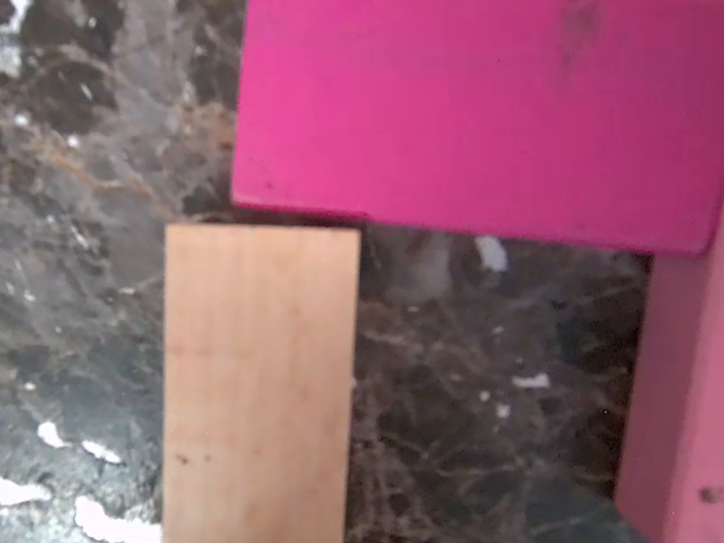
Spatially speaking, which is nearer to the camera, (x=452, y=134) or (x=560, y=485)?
(x=452, y=134)

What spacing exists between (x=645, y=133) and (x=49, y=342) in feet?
0.291

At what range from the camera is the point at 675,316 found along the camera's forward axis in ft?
0.304

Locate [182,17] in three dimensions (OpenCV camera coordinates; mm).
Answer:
(-28, -35, 91)

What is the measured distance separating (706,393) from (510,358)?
2.4cm

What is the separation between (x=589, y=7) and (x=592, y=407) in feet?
0.174

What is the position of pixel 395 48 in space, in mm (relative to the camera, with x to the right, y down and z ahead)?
(3, -25, 80)

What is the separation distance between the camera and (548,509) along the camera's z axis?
0.102 meters

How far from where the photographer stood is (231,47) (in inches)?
3.61

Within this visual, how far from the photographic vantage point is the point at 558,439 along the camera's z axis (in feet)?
0.332

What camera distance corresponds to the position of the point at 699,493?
0.088 m

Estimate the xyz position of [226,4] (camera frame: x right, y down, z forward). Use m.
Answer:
(-0.021, -0.036, 0.091)

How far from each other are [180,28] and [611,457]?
9.1 centimetres

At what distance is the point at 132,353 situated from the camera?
3.65 inches

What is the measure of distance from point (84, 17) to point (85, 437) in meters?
0.062

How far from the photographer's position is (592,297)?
0.329 ft

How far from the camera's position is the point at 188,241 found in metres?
0.072

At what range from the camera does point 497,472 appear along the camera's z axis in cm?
10.0

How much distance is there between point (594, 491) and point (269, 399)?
58mm
